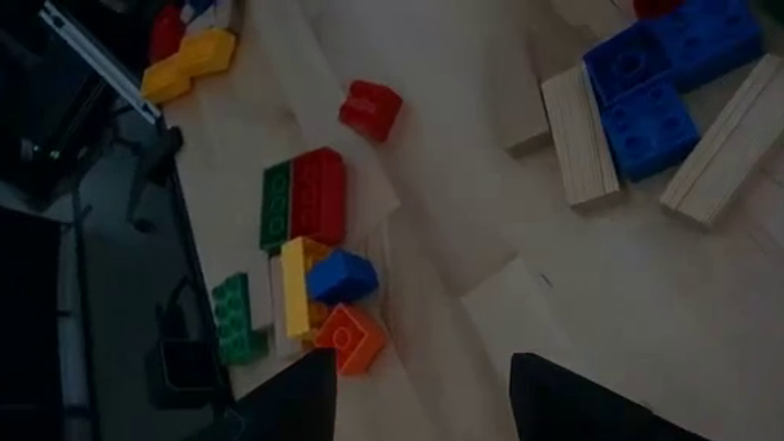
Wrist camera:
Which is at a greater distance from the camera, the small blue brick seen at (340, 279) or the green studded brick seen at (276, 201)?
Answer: green studded brick
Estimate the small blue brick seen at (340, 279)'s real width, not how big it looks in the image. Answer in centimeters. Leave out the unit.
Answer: 4.3
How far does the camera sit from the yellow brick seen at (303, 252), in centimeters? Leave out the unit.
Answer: 32.7
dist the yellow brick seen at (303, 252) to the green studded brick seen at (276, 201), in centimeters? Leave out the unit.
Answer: 6.3
